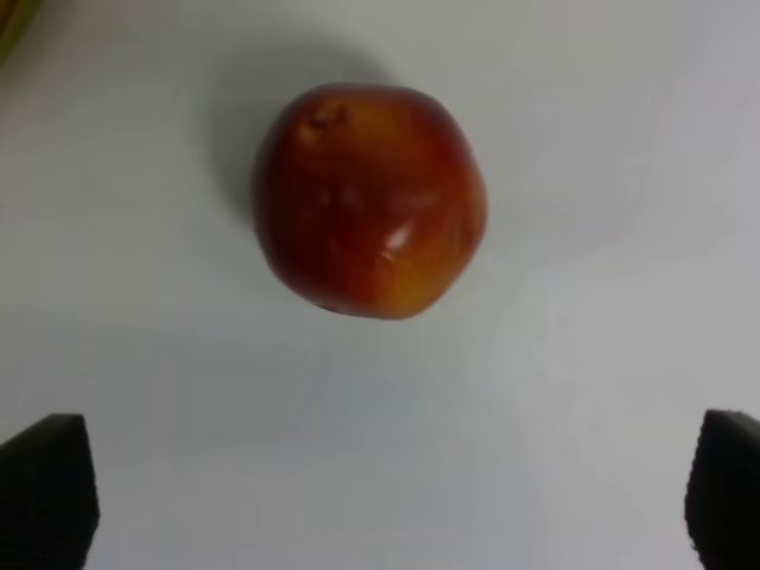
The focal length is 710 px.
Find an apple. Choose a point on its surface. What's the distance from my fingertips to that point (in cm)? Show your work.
Where the fingertips would meet: pixel (405, 473), depth ≈ 12.0 cm
Apple: pixel (368, 192), depth ≈ 19.3 cm
Forward = object depth - fingertip depth = 19.3 - 12.0 = 7.3 cm
Right of the fingertips ≈ -0.7 cm
Down from the fingertips ≈ -5.7 cm
Straight-line distance = √(forward² + right² + down²) = √(7.3² + (-0.7)² + (-5.7)²) = 9.3 cm
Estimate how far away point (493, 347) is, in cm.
28.2
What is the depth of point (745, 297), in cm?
28.9
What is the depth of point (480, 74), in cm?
26.3
